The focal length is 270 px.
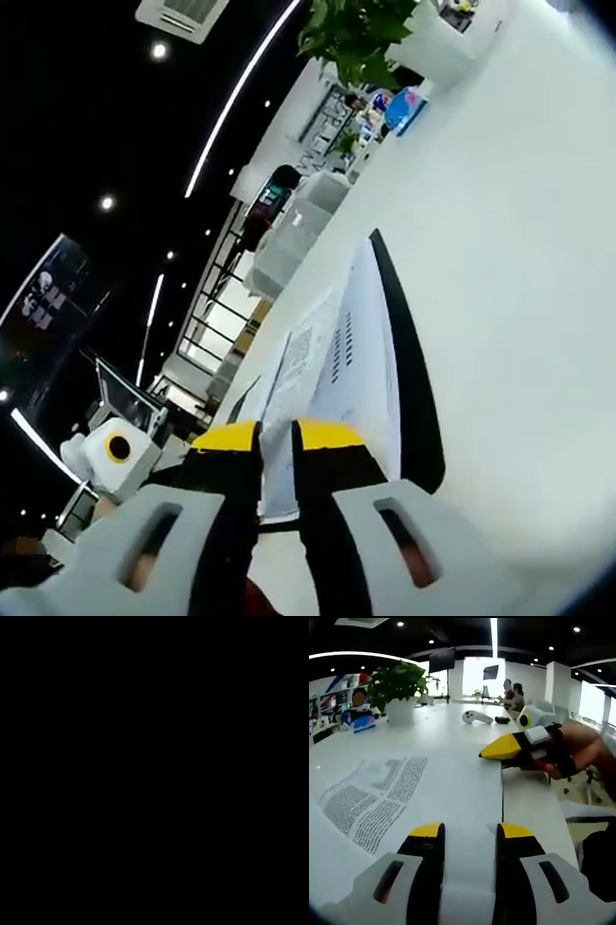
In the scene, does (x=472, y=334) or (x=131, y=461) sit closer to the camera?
(x=472, y=334)

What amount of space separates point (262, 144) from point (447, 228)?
5.399 metres

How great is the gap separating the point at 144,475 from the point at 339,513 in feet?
0.759

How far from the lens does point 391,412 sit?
0.115m

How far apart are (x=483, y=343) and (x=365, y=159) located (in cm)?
282.6

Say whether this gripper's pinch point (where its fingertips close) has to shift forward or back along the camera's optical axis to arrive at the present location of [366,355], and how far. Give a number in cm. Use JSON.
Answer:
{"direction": "forward", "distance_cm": 4.4}

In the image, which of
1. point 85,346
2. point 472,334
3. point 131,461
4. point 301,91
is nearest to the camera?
point 472,334

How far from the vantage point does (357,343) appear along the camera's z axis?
0.639 feet

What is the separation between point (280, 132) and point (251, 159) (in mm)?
788

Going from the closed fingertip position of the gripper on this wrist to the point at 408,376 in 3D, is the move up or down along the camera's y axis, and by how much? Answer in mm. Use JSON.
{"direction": "up", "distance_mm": 20}

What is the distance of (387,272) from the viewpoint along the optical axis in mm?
226

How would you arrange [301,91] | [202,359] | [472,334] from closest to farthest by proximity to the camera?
[472,334] → [301,91] → [202,359]

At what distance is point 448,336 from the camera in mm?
112

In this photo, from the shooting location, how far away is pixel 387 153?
0.653 m

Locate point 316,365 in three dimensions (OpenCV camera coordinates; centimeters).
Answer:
(0.8, 5.3, 24.8)

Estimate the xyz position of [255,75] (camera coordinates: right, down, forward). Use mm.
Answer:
(-714, -3826, 3169)

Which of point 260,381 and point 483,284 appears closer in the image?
point 483,284

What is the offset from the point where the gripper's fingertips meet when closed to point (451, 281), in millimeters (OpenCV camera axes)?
(81, -67, 2)

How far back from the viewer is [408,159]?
1.195ft

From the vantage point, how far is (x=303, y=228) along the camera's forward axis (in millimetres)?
1391

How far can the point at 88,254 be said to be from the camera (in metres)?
0.705

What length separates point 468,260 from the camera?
0.402 ft

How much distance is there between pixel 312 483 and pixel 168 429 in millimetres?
800

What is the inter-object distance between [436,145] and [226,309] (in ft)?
17.728

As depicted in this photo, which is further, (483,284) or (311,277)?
(311,277)

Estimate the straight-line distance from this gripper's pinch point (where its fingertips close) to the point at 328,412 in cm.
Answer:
4.5

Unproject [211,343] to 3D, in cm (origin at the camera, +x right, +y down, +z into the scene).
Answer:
(-197.8, 73.5, 526.9)
